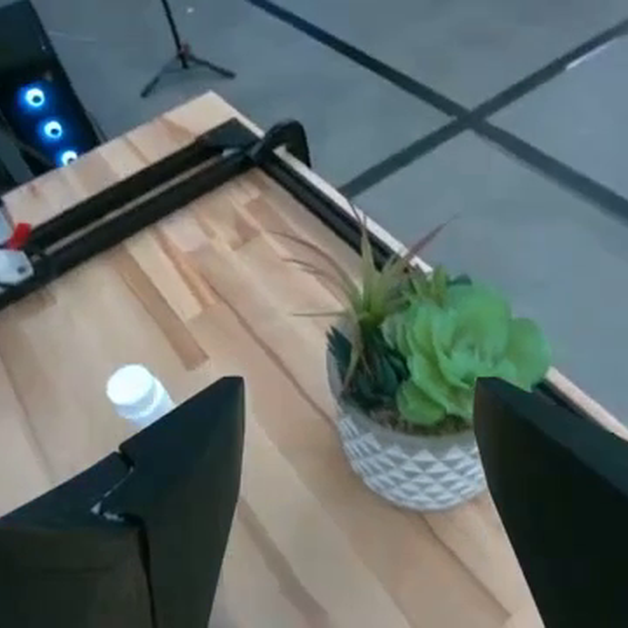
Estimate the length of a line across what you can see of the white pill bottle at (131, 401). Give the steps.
Physical span: about 4.0 cm
Endpoints: (119, 414), (155, 378)
Apparent span = sqrt((155 - 119)^2 + (414 - 378)^2) = 51 px
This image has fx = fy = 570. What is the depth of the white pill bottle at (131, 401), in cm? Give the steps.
Depth = focal length * physical span / apparent span = 570 * 4.0 / 51 = 44.7 cm
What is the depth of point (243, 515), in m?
0.445
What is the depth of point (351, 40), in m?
2.512
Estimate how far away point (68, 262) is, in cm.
62.6
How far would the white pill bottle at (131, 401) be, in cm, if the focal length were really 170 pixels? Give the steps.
Depth = focal length * physical span / apparent span = 170 * 4.0 / 51 = 13.3 cm
